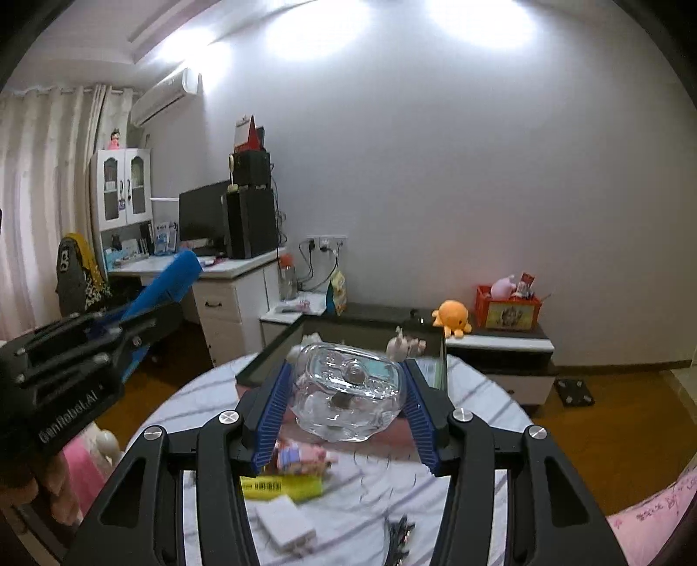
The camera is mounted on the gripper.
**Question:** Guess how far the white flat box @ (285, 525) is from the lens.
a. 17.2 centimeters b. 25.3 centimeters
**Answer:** a

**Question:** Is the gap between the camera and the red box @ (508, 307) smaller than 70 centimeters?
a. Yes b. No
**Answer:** b

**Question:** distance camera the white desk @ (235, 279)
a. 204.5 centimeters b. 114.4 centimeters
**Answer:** b

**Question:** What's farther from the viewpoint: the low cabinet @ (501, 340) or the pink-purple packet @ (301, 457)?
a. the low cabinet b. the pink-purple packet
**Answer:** a

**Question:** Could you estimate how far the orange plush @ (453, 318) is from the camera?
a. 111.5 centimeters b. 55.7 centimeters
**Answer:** a

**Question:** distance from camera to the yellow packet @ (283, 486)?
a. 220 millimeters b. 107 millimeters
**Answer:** a

